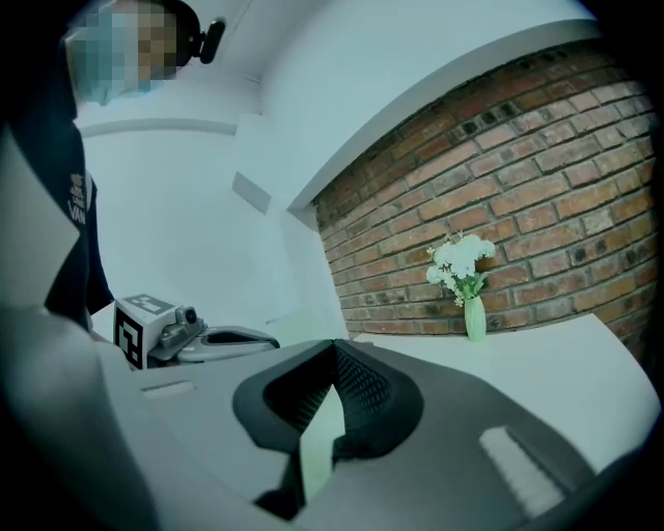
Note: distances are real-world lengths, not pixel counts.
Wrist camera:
distance between the spot at [438, 206] and the spot at [241, 130] = 113.2 cm
distance between the spot at [442, 249] and the spot at [265, 206] = 80.0 cm
distance between the spot at [230, 230] and the spot at [205, 272] = 22.4 cm
the spot at [230, 230] distance to camera = 65.0 cm
depth to the spot at [442, 249] = 34.4 cm
depth order the spot at [438, 206] vs the spot at [205, 272] - farther = the spot at [205, 272]
estimated depth of the spot at [265, 206] = 75.5 cm
the spot at [363, 289] distance from lens = 63.3 cm
